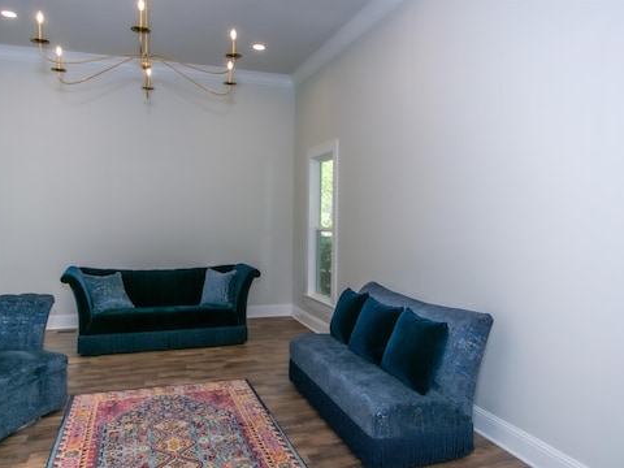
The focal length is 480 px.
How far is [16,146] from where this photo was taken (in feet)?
17.9

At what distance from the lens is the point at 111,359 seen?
14.9 ft

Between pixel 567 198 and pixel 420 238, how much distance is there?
1.31 metres

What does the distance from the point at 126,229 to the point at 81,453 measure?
11.7ft

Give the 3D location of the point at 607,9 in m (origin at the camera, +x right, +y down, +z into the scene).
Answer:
(1.38, -1.05, 2.28)

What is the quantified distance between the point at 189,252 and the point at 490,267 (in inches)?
164

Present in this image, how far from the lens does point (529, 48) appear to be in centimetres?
271

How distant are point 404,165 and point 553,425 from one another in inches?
83.3

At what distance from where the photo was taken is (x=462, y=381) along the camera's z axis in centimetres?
276

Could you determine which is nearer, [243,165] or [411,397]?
[411,397]

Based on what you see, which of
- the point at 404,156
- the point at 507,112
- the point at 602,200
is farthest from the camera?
the point at 404,156

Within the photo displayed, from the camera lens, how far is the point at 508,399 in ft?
9.30

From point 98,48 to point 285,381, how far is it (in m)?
4.22

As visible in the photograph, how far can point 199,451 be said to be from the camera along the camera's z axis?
275 centimetres

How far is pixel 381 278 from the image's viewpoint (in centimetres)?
427

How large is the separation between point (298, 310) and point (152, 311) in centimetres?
207

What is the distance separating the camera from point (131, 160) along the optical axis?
587cm

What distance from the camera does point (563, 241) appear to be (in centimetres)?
249

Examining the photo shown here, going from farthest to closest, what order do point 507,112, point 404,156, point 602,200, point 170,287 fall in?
1. point 170,287
2. point 404,156
3. point 507,112
4. point 602,200

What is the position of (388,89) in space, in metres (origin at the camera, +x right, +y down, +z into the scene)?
(0.65, -1.24, 4.12)

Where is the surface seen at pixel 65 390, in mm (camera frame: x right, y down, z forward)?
(-1754, 1115, 3355)

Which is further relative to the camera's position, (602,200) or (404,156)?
(404,156)
